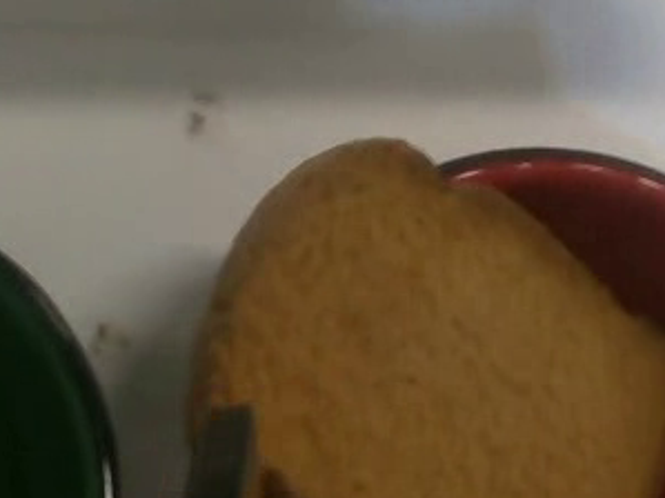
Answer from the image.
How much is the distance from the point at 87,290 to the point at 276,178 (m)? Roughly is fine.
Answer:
0.06m
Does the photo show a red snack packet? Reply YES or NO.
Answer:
NO
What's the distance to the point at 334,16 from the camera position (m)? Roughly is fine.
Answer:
0.42m
